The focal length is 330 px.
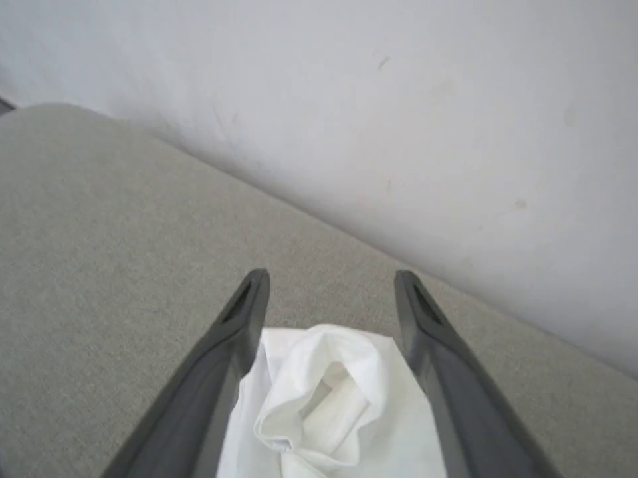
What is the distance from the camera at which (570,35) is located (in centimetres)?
17.6

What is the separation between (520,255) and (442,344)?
11.28 inches

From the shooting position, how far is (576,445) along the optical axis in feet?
0.704

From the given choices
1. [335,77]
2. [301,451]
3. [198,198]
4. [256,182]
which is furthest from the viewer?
[256,182]

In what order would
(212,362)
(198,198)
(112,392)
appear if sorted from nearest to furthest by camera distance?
(212,362), (112,392), (198,198)

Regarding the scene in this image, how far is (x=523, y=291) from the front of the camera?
0.339 meters

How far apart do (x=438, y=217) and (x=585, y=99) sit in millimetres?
162

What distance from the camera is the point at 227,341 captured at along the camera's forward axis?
0.262 feet

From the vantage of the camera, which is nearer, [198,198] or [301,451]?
[301,451]

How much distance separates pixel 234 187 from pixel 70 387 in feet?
0.740

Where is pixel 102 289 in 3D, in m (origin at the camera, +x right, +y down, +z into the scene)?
(-0.181, 0.042, 0.278)

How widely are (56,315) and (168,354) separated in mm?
102

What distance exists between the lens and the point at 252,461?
0.189 meters

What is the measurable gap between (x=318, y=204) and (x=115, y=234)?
9.15 inches

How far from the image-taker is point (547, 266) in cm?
29.9

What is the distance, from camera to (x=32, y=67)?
0.651m

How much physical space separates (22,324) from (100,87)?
46.0 centimetres

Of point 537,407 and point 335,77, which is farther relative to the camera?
point 335,77

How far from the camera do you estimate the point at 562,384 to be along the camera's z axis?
9.43 inches

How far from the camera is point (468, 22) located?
0.660 feet

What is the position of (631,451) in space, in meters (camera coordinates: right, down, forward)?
(0.220, 0.150, 0.212)

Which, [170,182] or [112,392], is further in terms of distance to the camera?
[170,182]

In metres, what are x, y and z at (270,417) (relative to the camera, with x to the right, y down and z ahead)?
(-0.026, 0.096, 0.177)
